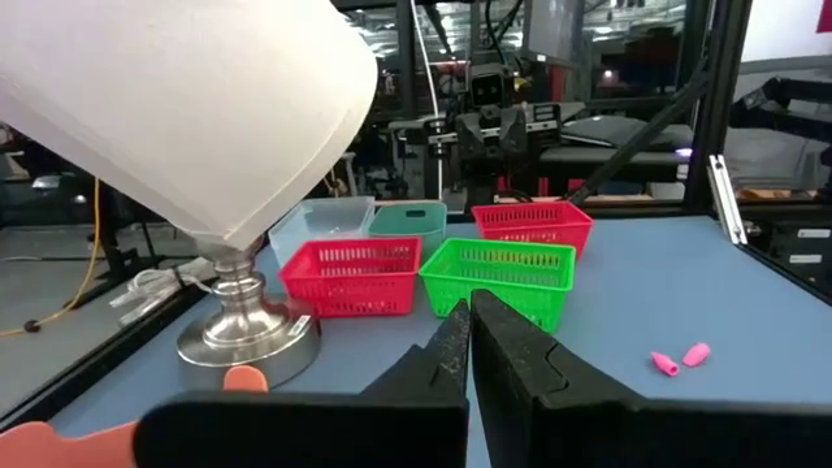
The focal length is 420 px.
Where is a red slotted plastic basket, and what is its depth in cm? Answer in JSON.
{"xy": [336, 264], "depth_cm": 54.8}
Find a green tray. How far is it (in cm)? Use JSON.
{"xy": [524, 271], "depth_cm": 50.0}
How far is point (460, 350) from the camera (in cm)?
7.2
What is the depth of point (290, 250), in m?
0.567
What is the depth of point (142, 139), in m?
0.228
